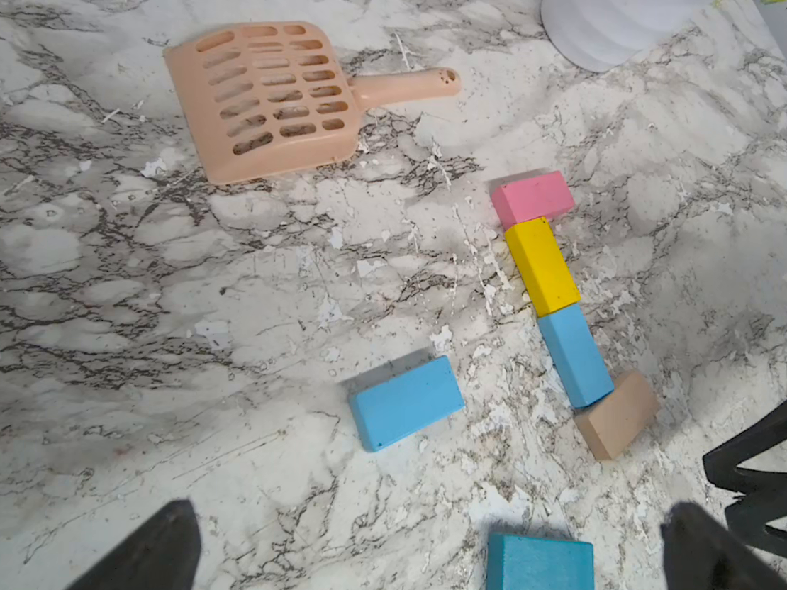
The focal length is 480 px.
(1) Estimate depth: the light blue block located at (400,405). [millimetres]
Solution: Roughly 252 millimetres.
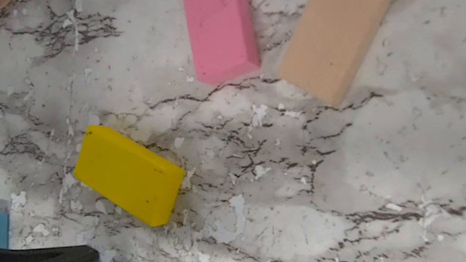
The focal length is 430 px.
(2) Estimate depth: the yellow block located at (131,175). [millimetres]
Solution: Roughly 223 millimetres.
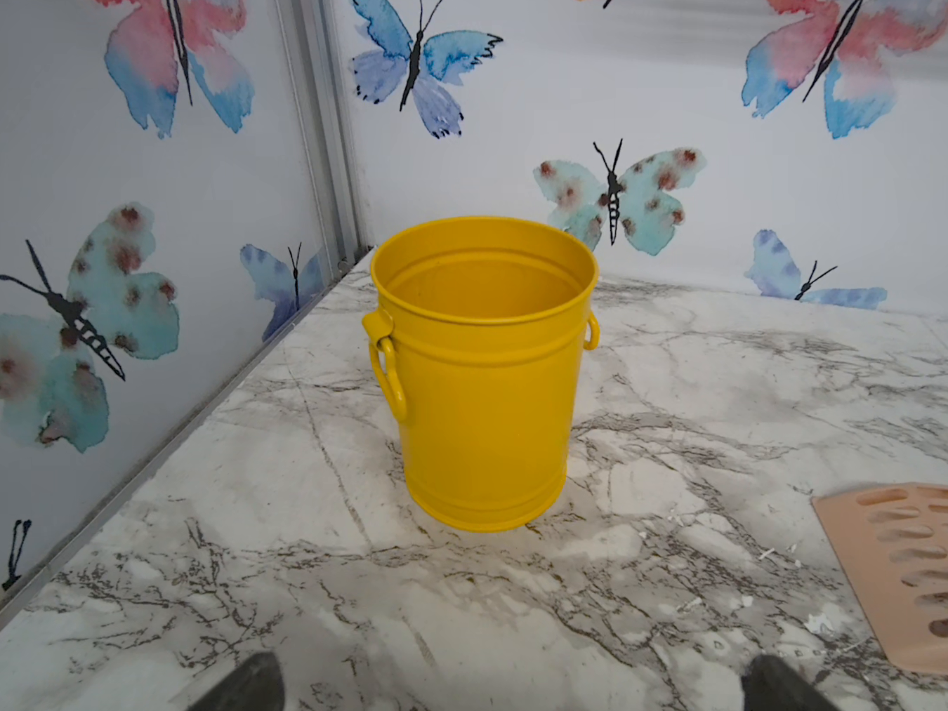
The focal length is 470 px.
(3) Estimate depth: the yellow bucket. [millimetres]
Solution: Roughly 169 millimetres.
